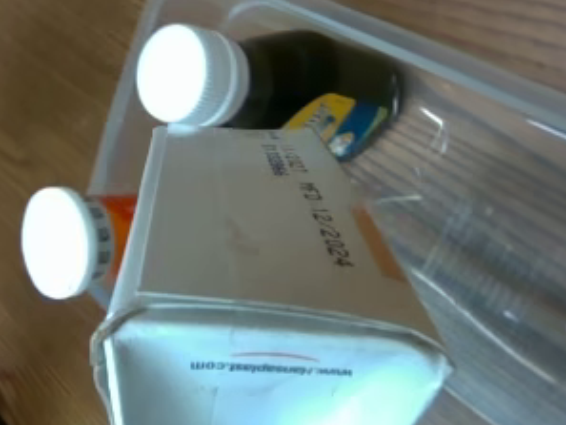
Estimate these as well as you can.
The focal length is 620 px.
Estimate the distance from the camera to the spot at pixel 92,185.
377 millimeters
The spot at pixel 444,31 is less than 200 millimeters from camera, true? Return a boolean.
false
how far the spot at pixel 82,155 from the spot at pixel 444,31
234 millimeters
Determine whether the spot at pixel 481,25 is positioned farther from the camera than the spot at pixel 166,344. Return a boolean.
true
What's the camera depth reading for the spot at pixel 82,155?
384 millimeters
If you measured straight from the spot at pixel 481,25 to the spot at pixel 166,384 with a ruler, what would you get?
223 millimeters
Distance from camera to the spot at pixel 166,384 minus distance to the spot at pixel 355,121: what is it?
-171 millimeters
